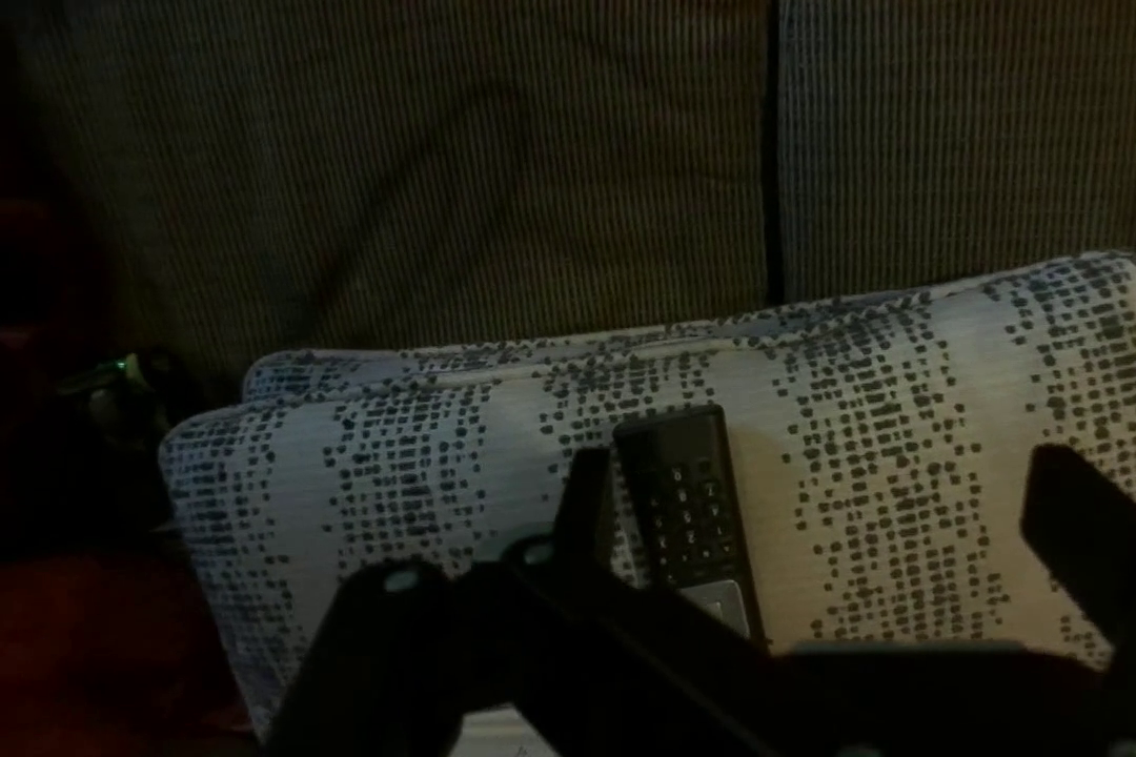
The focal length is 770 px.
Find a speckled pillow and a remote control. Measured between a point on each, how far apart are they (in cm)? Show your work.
Speckled pillow: pixel (895, 442), depth ~ 35.7 cm
Remote control: pixel (688, 520), depth ~ 34.5 cm
Offset in the image plane ~ 10.2 cm
Depth offset = 35.7 - 34.5 = 1.2 cm
Distance = sqrt(offset in the image plane**2 + depth offset**2) = sqrt(10.2**2 + 1.2**2) = 10.3 cm
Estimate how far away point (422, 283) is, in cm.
53.4
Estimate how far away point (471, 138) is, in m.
0.50
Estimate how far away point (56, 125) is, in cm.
52.5
